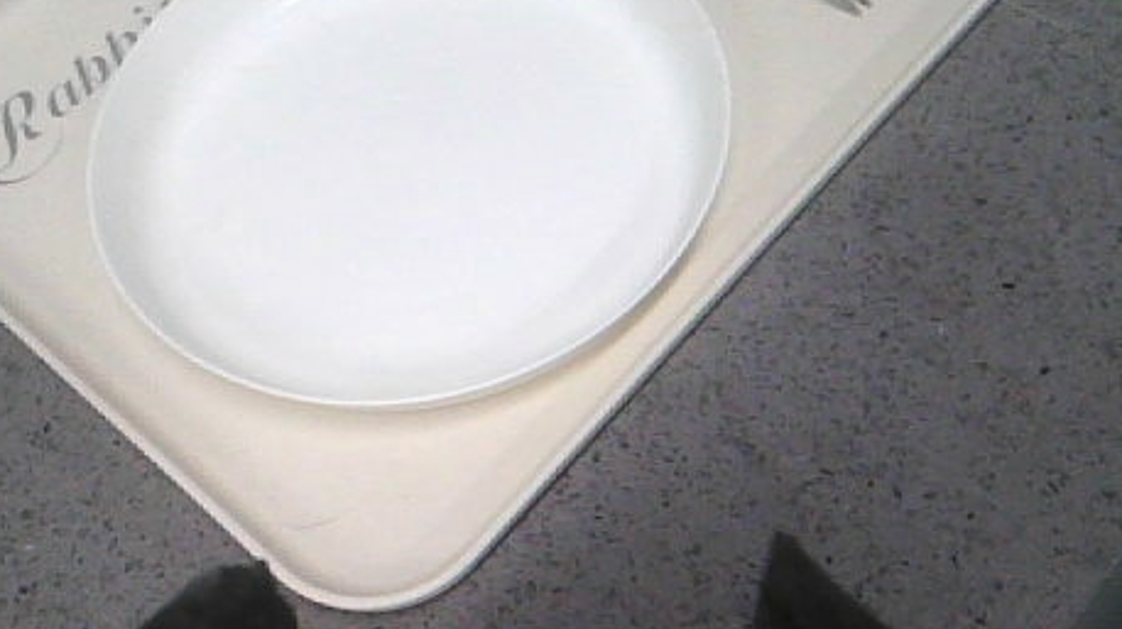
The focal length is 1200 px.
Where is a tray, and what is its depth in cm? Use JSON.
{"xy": [373, 507], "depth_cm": 30.8}
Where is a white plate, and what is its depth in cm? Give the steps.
Location: (410, 150)
Edge pixels: (97, 228), (724, 71)
Apparent span = √((724 - 97)² + (228 - 71)²) = 646 px
Real span ≈ 18.4 cm
Depth = focal length × real span / apparent span = 1200 × 18.4 / 646 = 34.2 cm
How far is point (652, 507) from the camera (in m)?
0.302
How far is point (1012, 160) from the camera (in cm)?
33.8
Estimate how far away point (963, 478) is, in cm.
29.6
